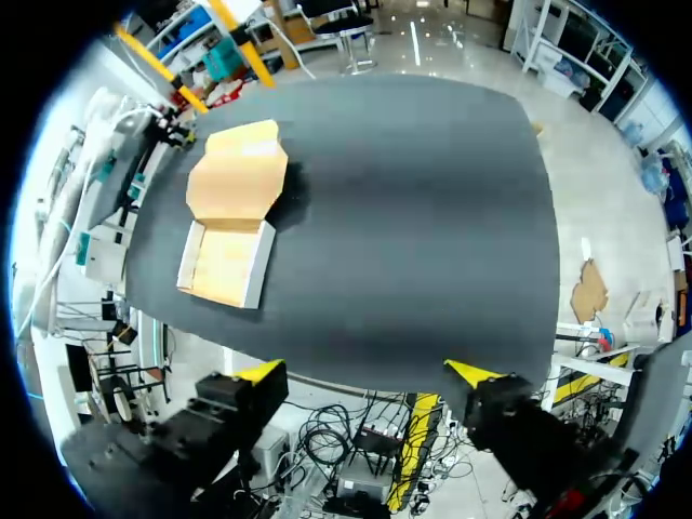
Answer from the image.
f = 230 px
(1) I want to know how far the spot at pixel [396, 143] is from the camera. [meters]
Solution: 0.37 meters
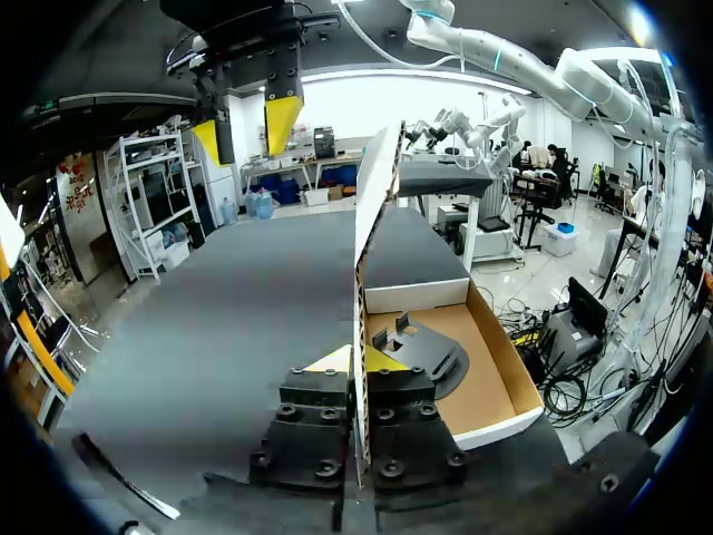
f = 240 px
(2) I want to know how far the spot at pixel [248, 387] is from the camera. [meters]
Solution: 0.20 meters
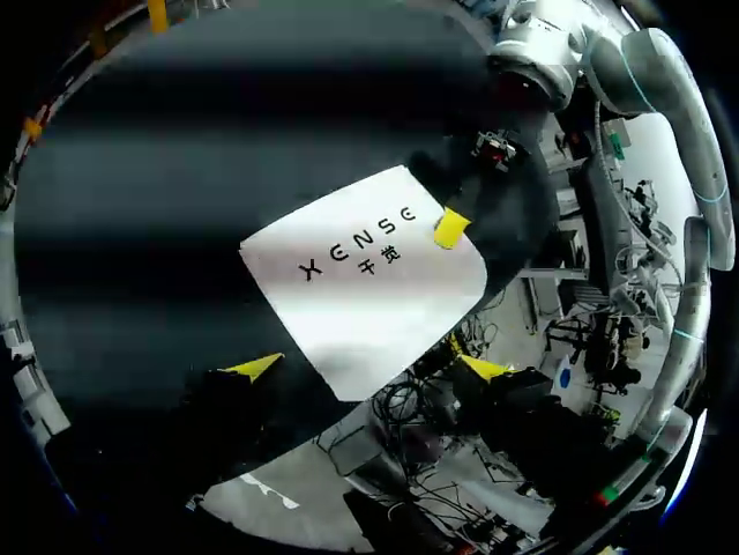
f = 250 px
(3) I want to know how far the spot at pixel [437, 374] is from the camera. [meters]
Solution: 1.13 meters
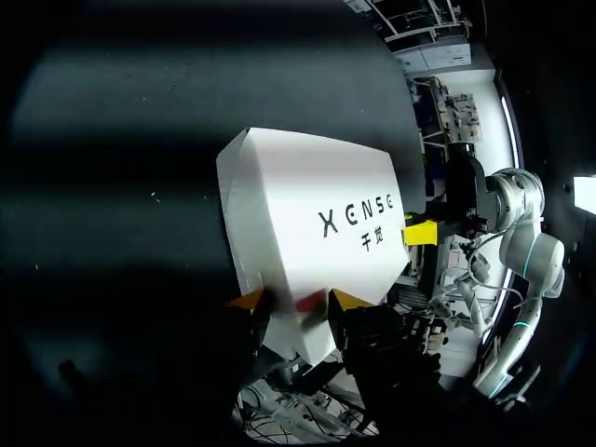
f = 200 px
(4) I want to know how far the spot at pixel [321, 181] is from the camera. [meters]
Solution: 0.12 meters
